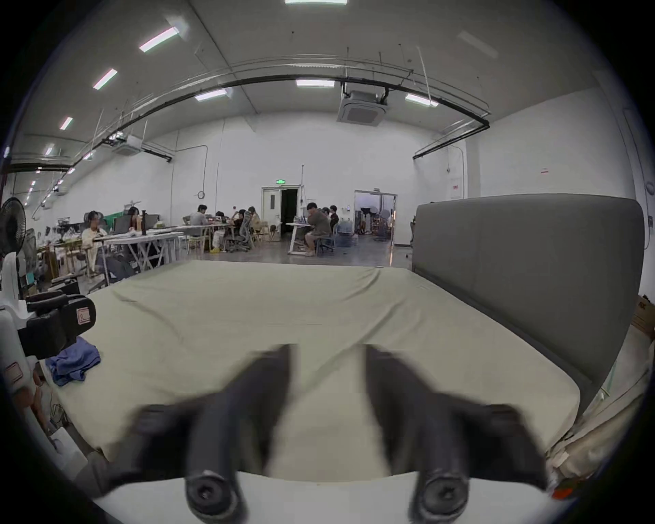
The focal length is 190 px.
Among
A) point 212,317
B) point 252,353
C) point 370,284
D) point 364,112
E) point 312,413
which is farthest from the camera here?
point 364,112

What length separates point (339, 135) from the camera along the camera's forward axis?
6.430 meters

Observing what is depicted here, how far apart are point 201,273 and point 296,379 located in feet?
3.426

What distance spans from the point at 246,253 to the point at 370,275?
13.265 ft

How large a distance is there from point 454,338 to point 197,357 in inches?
29.01

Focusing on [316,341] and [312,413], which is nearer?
[312,413]

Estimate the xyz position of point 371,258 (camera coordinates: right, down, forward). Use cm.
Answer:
(111.3, -8.5, 478.7)

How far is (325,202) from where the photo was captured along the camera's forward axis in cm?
695.3

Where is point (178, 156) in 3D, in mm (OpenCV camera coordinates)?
(-6530, -4616, 5994)

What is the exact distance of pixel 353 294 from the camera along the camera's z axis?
88.5 centimetres

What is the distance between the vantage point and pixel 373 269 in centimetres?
139.2

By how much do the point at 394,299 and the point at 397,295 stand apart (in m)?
0.062

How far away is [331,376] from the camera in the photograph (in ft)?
1.245

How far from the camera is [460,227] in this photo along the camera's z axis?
841mm

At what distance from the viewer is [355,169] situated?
22.138 ft

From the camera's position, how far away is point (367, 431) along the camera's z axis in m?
0.240

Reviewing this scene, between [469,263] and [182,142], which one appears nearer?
[469,263]

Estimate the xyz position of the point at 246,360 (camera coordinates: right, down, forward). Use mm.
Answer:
(-196, 238, 407)

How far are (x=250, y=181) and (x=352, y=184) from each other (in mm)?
3838

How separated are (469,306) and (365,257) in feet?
13.597

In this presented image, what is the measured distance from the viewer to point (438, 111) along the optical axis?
4.844 meters

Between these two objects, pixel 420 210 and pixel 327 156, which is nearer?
pixel 420 210

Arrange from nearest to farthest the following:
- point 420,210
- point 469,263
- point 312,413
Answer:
point 312,413
point 469,263
point 420,210
